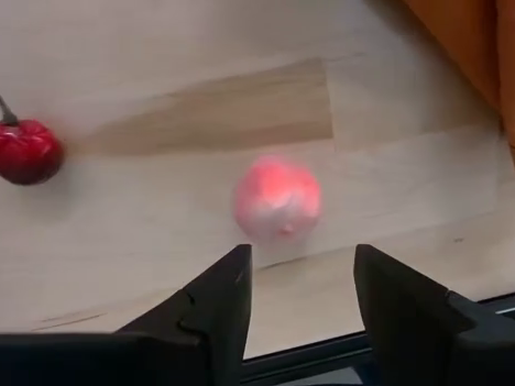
Would the hand remain short of the red fruit at pixel (24, 154) following a 40 mm forward move along its axis?
1) No 2) Yes
1
What's the sideways correction so the jaws line up with the red fruit at pixel (24, 154)?
1) 95 mm to the left 2) 95 mm to the right
1
